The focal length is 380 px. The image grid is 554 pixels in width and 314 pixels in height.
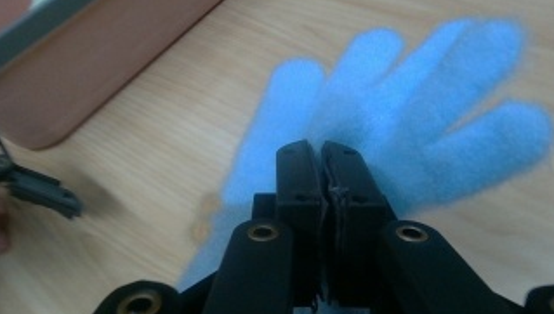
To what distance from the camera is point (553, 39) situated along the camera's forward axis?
259mm

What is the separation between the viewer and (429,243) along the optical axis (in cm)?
6.9

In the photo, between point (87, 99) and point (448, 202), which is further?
point (87, 99)

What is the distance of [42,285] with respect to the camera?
0.715 feet

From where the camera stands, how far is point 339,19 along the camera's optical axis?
0.306 meters

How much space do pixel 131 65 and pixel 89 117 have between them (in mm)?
51

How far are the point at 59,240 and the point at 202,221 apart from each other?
92 mm

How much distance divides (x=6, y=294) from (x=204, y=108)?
0.548 ft

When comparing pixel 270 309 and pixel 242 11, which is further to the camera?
pixel 242 11

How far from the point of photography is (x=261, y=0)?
336 millimetres

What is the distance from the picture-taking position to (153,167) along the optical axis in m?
0.253

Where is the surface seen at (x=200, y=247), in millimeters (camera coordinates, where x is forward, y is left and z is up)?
(216, 44, -52)

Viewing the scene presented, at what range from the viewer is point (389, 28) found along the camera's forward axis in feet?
0.951

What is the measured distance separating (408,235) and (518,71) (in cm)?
23.1

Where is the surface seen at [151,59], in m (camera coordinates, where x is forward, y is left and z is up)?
(0.310, 0.103, 0.080)

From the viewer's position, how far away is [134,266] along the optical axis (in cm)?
21.6

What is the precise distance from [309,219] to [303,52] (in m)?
0.231

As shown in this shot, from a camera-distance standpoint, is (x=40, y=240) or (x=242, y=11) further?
(x=242, y=11)

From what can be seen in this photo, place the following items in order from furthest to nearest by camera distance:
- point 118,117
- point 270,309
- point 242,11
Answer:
point 242,11 → point 118,117 → point 270,309

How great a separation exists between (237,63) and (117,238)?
0.511ft

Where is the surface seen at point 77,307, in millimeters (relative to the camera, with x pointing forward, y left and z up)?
(207, 111, -84)

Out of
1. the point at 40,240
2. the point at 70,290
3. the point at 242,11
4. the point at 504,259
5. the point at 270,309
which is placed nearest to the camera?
the point at 270,309

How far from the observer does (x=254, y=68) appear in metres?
0.290
